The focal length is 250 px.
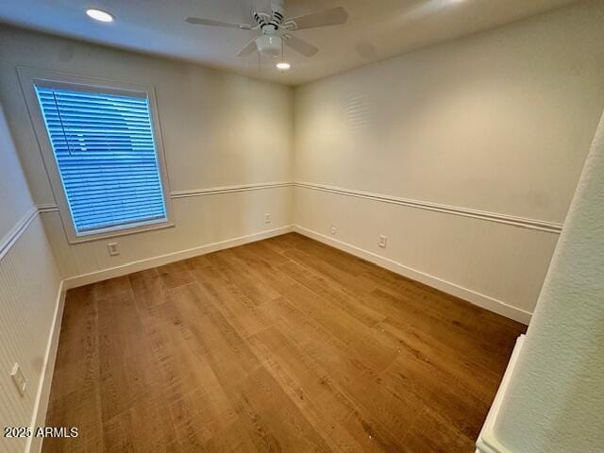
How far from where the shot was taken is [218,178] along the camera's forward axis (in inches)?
131

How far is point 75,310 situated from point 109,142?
1.64 metres

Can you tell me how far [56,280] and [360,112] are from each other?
3591mm

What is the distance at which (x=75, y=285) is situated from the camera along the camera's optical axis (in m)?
2.58

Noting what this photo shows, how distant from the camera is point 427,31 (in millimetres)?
1977

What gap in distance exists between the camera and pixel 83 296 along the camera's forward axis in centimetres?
243

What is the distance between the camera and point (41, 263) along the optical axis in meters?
1.97

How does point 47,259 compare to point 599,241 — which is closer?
point 599,241

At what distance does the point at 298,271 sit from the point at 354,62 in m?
2.41

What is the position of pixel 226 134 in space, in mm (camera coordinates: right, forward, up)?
(-993, 3238, 1203)

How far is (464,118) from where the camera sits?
216cm

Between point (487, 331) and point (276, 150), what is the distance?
3332mm

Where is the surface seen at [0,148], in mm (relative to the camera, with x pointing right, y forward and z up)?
(-2071, 1701, 535)

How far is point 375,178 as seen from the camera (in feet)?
9.76

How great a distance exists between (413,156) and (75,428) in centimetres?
322

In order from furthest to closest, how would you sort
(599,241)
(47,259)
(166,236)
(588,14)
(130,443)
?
1. (166,236)
2. (47,259)
3. (588,14)
4. (130,443)
5. (599,241)

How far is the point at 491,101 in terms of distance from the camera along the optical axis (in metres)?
2.00

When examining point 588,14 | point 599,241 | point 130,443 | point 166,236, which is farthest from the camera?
point 166,236

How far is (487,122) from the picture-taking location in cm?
204

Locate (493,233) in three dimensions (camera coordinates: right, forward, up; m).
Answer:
(1.67, 2.16, -0.06)

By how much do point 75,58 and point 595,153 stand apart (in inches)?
132

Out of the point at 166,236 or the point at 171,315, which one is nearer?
the point at 171,315
